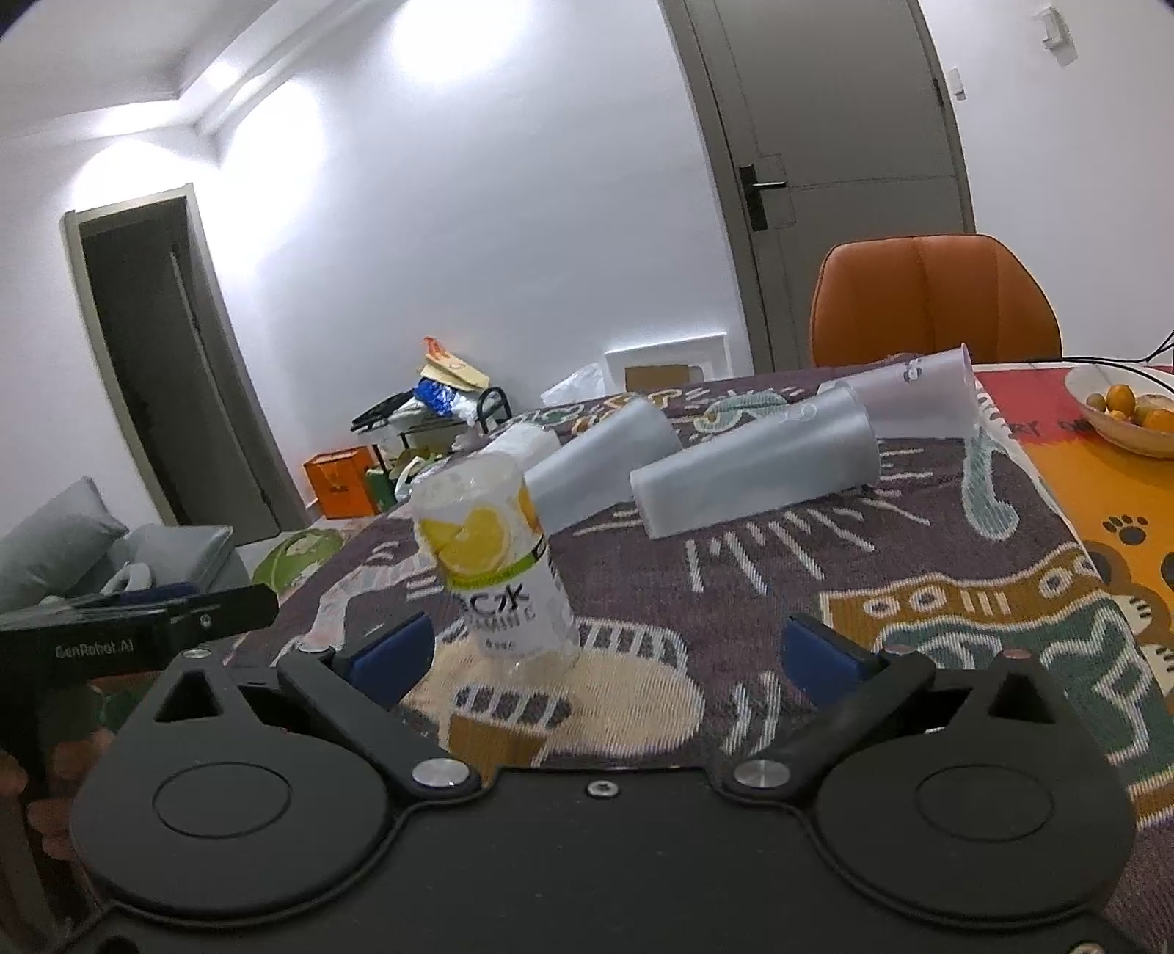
Suppose two copies of the cup slid sideways at the same speed in opposite directions. Which way, right or left, is the one that exits the photo first going?
right

To stretch a string straight from the camera to one object, which needs the shorter string, the lemon-label bottle located at [475, 514] or the cup?
the lemon-label bottle

If x increases rightward in the image, is the image x of the lemon-label bottle located at [475, 514] minus the image x of the cup positive or negative?
negative

